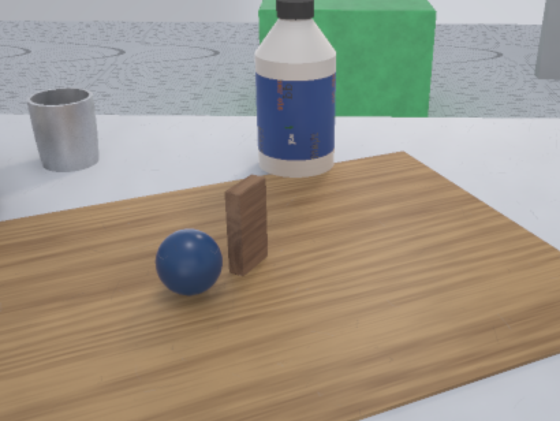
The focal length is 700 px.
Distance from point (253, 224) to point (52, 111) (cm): 23.6
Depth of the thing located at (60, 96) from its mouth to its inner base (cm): 5.5
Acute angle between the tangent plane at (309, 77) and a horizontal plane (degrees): 90
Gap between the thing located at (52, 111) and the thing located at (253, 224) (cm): 21.3
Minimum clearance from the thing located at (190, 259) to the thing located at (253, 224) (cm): 0.9
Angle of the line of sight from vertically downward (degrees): 64
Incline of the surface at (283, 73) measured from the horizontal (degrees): 90
